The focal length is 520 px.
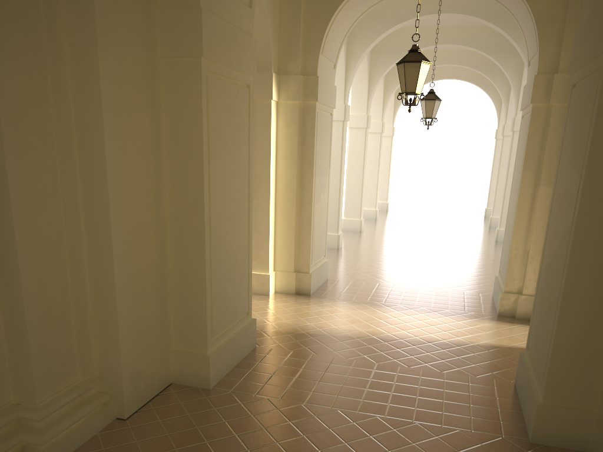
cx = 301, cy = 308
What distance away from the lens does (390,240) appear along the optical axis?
1704 centimetres

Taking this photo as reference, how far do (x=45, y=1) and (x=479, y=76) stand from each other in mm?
22891

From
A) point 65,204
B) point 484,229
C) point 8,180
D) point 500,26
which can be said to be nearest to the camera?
point 8,180

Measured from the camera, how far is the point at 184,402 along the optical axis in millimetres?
5735

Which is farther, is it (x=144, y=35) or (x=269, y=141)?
(x=269, y=141)

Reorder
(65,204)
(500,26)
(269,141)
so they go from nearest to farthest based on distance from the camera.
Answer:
1. (65,204)
2. (269,141)
3. (500,26)

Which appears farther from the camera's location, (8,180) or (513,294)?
(513,294)

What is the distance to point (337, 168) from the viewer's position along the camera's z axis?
14574 mm

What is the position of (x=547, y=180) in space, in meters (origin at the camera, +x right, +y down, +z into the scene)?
(4.04, -2.09, 8.46)

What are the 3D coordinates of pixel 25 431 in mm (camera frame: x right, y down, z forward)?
(-2407, 1073, 4500)

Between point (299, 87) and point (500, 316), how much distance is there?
5.41 meters

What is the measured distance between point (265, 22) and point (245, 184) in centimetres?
370

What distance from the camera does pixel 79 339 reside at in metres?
4.95

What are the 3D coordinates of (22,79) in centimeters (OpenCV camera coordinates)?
(-218, -178, 401)

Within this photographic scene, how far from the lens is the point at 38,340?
4.49 meters

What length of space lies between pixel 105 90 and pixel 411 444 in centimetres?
429

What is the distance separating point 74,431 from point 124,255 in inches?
67.6

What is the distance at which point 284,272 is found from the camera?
10.1m

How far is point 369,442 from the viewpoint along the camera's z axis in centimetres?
505

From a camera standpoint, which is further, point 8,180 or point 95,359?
point 95,359

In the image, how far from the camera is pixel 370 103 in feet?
57.6

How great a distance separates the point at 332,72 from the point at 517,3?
3366mm

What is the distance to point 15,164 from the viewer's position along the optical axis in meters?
4.04
